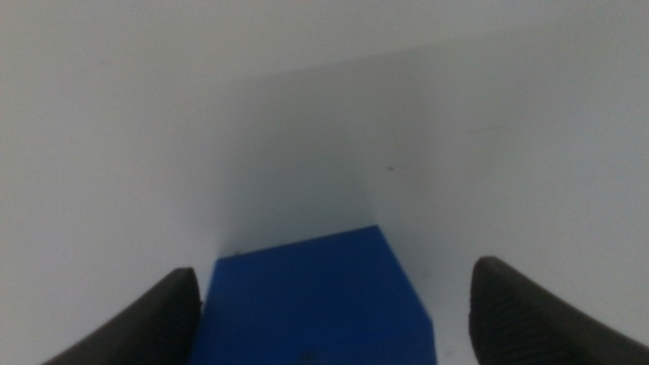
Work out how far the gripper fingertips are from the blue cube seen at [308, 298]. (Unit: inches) 0.3 inches
